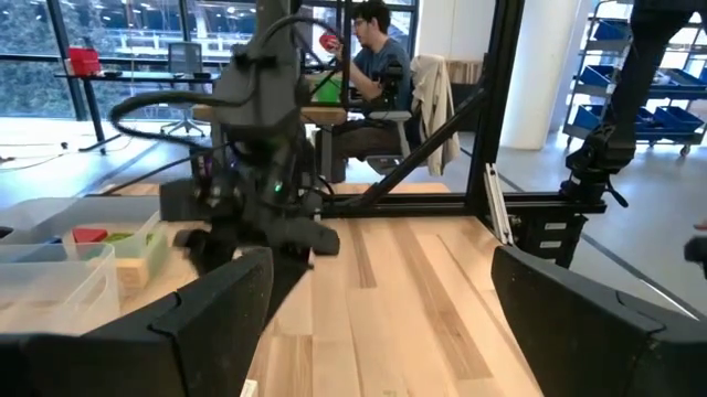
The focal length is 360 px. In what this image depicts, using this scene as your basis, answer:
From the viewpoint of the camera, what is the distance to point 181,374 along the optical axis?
0.197 ft

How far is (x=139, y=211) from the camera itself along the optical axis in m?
0.534

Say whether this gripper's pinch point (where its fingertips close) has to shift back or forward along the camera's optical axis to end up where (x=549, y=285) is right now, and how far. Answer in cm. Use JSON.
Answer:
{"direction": "back", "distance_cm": 2.8}

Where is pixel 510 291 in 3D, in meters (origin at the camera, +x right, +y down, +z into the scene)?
(0.042, 0.024, 0.096)

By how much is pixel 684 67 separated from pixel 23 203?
621.6cm

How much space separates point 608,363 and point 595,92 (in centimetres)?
496.6

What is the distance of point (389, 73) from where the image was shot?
197.5 centimetres

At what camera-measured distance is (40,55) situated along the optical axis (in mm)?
3868

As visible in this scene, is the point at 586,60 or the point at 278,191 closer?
the point at 278,191

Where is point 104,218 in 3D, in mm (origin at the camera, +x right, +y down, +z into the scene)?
(-385, 26, 542)

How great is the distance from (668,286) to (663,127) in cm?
343.8

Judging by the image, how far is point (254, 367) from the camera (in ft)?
1.150

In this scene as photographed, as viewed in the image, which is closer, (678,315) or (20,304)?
(678,315)

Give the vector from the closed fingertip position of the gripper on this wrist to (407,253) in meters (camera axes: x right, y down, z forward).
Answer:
(0.070, 0.062, 0.452)

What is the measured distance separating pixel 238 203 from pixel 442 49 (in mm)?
4350

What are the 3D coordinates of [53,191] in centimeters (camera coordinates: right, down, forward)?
(-239.2, -8.2, 279.8)

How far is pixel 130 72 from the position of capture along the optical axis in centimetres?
386.3

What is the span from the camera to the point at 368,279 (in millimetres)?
495

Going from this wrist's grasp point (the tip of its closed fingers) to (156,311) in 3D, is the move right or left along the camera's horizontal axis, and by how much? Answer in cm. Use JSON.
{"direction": "left", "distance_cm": 4.7}

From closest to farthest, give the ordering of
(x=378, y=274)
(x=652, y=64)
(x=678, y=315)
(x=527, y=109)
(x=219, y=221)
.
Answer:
(x=678, y=315), (x=219, y=221), (x=378, y=274), (x=652, y=64), (x=527, y=109)

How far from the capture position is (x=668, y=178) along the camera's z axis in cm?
371.5

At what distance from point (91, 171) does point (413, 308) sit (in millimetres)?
3747

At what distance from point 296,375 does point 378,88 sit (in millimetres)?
1865

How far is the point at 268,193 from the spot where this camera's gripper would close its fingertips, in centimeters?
23.1

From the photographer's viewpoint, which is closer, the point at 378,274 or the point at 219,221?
the point at 219,221

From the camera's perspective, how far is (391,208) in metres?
0.678

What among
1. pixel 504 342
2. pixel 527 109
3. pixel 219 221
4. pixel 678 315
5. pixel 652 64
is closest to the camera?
pixel 678 315
